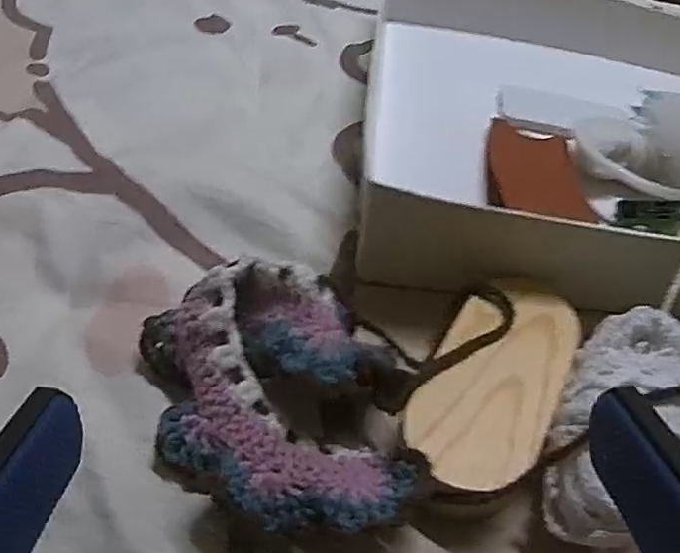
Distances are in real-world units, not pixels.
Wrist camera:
Please compute the straight-line distance between the spot at (x=449, y=96) and the spot at (x=508, y=479). A rough figure will do.

They're about 248 mm apart.

Please compute the straight-line distance between the spot at (x=272, y=168) and the spot at (x=136, y=417). A rough figure will do.

They're about 136 mm apart.

Please compute the straight-line distance between the spot at (x=556, y=191) and the spot at (x=54, y=120). A rough figure will do.

They're about 241 mm apart.

Depth-wise, which is further back, the spot at (x=508, y=479) or the spot at (x=272, y=168)?

the spot at (x=272, y=168)

